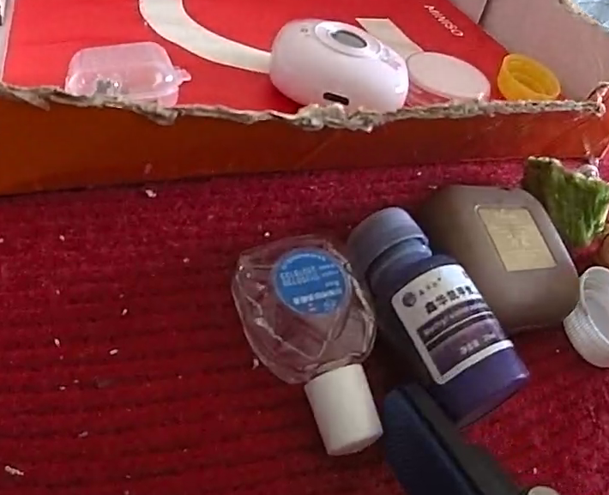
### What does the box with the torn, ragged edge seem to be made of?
Cardboard

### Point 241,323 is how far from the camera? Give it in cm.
13.0cm

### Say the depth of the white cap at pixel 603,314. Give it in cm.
15.7cm

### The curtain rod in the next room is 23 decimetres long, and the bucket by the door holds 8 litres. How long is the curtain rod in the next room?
23 decimetres

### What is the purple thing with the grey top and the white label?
It is a small bottle with Chinese writing on its label.

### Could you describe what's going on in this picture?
Several small containers, including a clear bottle and a purple one, lie on a ribbed red fabric surface. Behind them is a red-orange box with a ragged edge, holding a white rounded gadget, a small clear case and a yellow cap. A dark blue and black object pokes in from the bottom.

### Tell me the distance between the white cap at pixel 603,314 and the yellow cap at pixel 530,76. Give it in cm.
13.0cm

